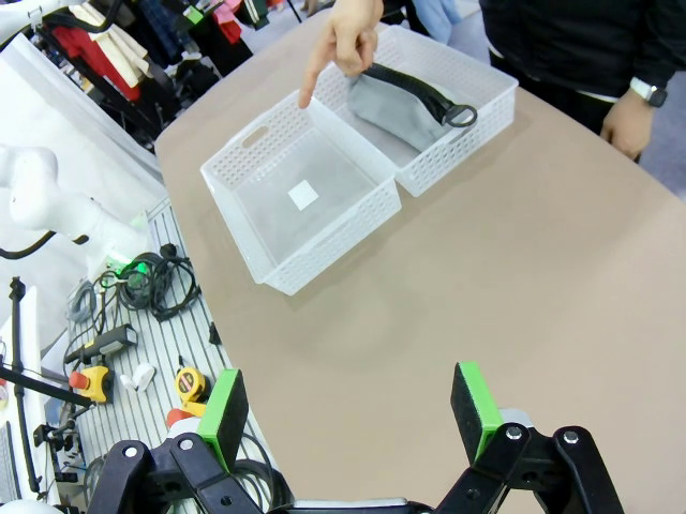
Operator: Tell me how far into the scene the rail seen at (131, 318) sits, measured from the camera. I need it in centimeters. Number only.
Robot: 84.5
Operator: What's the 3D distance the point at (123, 295) to the rail seen at (131, 318)? I need it in centimeters. Number only.
Robot: 6.0
Operator: Looking at this photo, what's the depth of the point at (24, 334)? I need it in centimeters. Number only.
Robot: 83.6
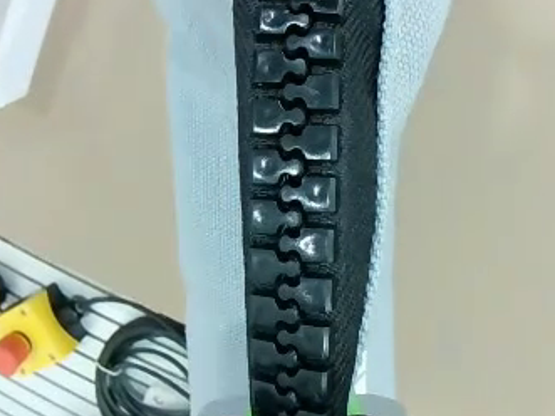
Operator: Tell me how far into the scene the grey pouch seen at (300, 133) sits, measured from the camera. I need it in centimeters. Number only.
Robot: 9.0
Operator: What's the 3D distance the point at (472, 81) to the grey pouch seen at (300, 133)? I need it in centimeters. Number only.
Robot: 34.6
Operator: Looking at this photo, what's the depth of the point at (502, 109)? I need it in centimeters. Number only.
Robot: 40.4
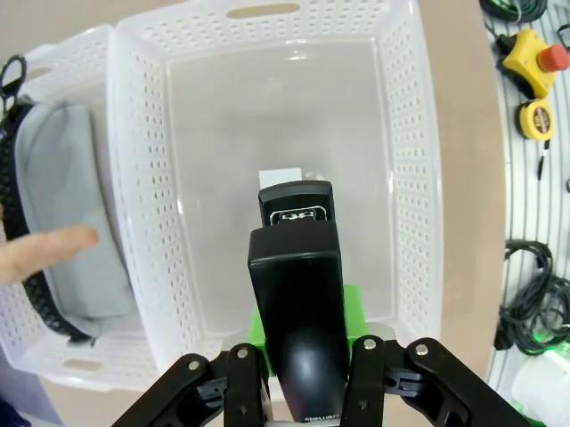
Operator: Tell me how far into the scene the stapler seen at (298, 303) sits, measured from the camera. I need it in centimeters. Number only.
Robot: 9.3
Operator: What's the 3D distance the point at (444, 213) to the stapler seen at (298, 303)? I need it in centimeters. Number only.
Robot: 23.3
Operator: Looking at this photo, what's the depth of the point at (219, 307)? I need it in centimeters. Number only.
Robot: 28.9
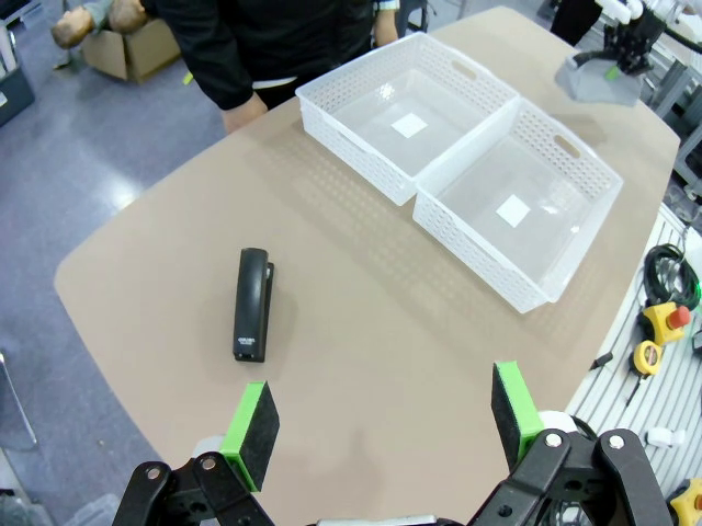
Operator: Tell me how far into the scene the pouch seen at (598, 80) sits, measured from the camera. I need it in centimeters. Number only.
Robot: 57.6
Operator: What's the 3D distance the point at (375, 412) to the stapler seen at (250, 304)? I need it in centimeters. Number only.
Robot: 17.6
Operator: Looking at this photo, what's the depth of the stapler seen at (250, 304)? I need it in centimeters. Number only.
Robot: 39.8
